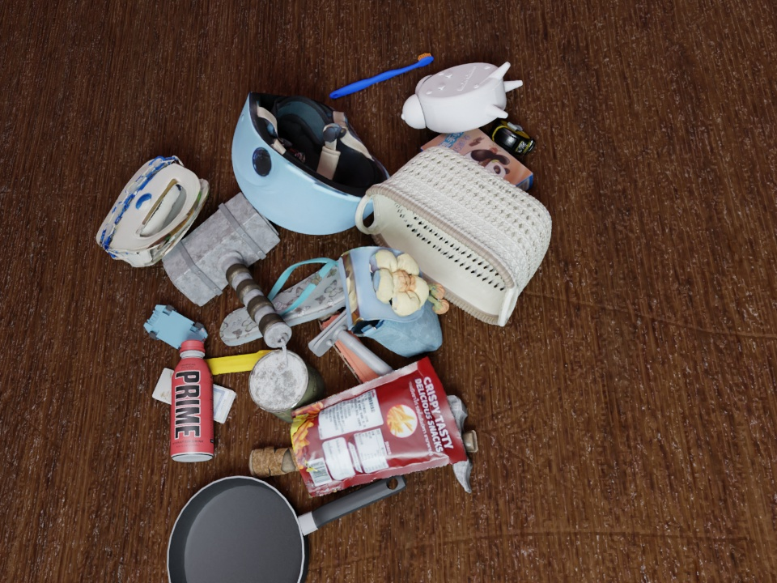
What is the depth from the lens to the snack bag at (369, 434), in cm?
95.1
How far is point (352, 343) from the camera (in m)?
1.00
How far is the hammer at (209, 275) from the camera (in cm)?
109.8
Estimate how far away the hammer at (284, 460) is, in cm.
100.2
